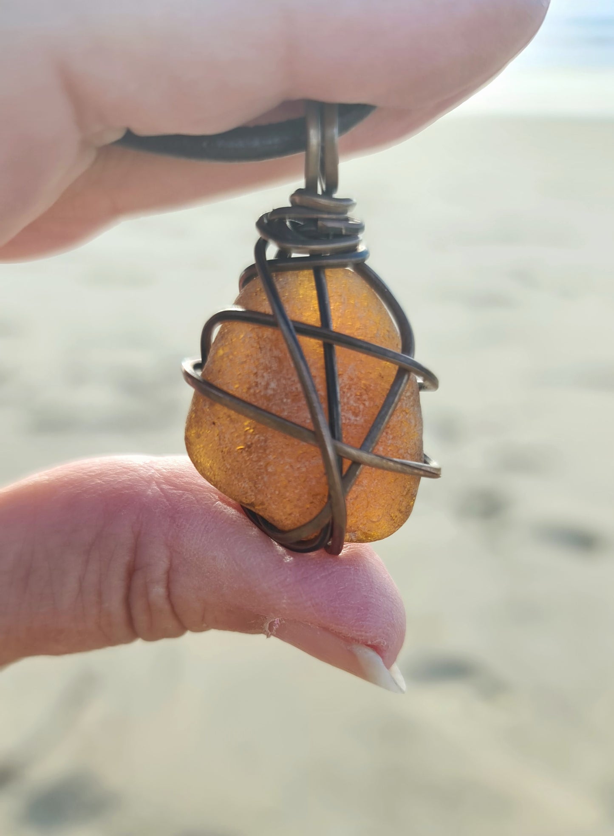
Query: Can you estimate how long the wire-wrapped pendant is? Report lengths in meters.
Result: 0.044 m
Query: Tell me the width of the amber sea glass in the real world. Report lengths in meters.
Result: 0.024 m
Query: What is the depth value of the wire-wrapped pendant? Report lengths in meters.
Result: 0.124 m
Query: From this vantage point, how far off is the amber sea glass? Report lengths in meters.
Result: 0.129 m
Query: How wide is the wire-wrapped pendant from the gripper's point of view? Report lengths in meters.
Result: 0.025 m
